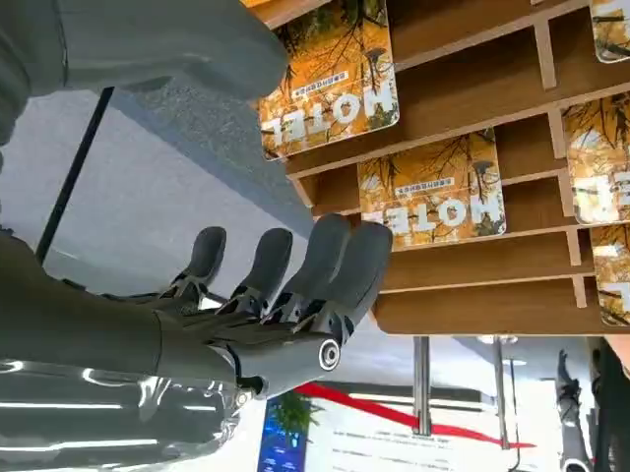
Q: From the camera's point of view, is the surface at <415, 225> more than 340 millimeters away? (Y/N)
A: N.
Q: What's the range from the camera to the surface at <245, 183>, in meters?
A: 1.777 meters.
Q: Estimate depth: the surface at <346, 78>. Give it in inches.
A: 5.7 inches.
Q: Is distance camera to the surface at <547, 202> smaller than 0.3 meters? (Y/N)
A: Y.
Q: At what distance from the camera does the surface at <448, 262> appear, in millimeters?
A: 196 millimeters.
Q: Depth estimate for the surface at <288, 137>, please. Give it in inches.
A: 6.0 inches.
